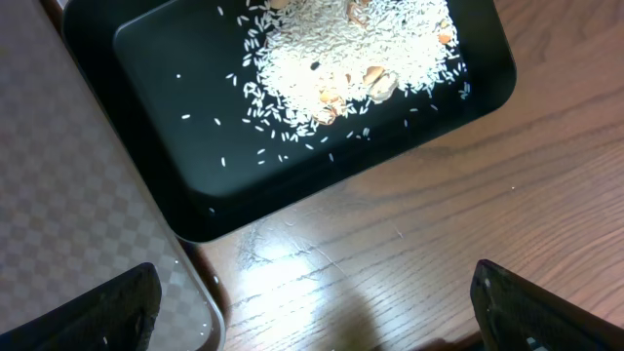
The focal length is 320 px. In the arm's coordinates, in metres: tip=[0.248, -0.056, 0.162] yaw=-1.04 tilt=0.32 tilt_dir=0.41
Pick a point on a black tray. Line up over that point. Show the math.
Black tray: at (174, 39)
Going straight down, the gripper lands at: (302, 197)
Gap right in the picture ≈ -0.100 m
Gap up in the picture ≈ 0.121 m
Picture right, in the arm's axes = (cos(yaw), sin(yaw)) = (cos(-1.04), sin(-1.04)) = (0.506, -0.862)
Picture up, in the arm's axes = (-sin(yaw), cos(yaw)) = (0.862, 0.506)
Move = gap right × picture right + gap up × picture up = -0.100 × (0.506, -0.862) + 0.121 × (0.862, 0.506) = (0.054, 0.147) m
Target = tip + move = (0.248, -0.056) + (0.054, 0.147) = (0.302, 0.091) m
Length of the move = √(0.054² + 0.147²) = 0.157 m
Lined up to begin with (within 0.02 m)? 0.157 ≥ 0.02, so no
